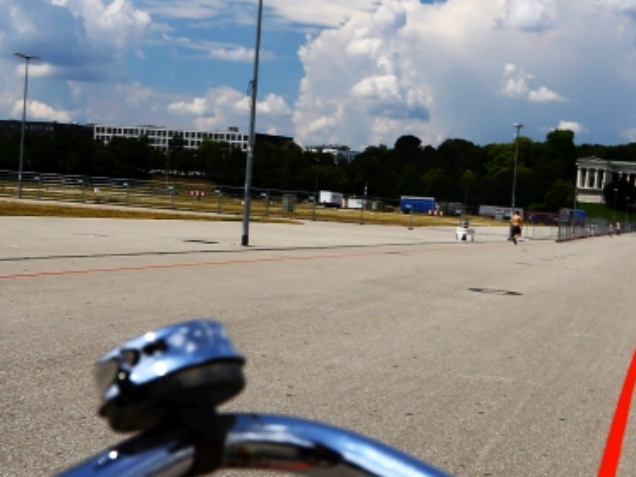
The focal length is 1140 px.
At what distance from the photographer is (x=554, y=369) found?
1089 cm

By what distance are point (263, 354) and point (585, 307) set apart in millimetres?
9576

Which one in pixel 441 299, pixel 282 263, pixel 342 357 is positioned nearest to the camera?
pixel 342 357

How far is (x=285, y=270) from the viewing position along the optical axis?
71.2 ft

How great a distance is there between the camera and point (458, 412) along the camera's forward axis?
324 inches

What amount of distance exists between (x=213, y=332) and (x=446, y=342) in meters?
11.3

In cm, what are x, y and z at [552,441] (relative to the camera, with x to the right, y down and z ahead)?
(156, 135, 752)

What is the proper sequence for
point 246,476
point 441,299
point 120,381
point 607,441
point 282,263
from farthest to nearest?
1. point 282,263
2. point 441,299
3. point 607,441
4. point 246,476
5. point 120,381

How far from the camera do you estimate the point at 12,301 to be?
13.2 m

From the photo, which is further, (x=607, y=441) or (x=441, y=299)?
(x=441, y=299)

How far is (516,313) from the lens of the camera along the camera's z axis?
16.4 m

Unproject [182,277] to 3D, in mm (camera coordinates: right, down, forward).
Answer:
(-2167, 622, 18143)

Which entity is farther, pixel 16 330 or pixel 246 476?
pixel 16 330

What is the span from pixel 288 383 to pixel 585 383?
2.96 metres

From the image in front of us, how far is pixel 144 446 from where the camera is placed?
3.40 ft

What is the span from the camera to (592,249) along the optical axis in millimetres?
56335

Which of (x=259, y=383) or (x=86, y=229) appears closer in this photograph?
(x=259, y=383)

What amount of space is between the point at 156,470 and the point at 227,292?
49.3ft

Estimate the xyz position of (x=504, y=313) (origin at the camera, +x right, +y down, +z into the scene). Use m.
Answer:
(2.66, 1.07, 16.17)

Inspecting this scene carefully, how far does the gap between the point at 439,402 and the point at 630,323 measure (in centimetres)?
869

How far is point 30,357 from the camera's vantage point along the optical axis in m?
9.29

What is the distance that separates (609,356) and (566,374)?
1881 millimetres

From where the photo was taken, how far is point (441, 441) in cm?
715
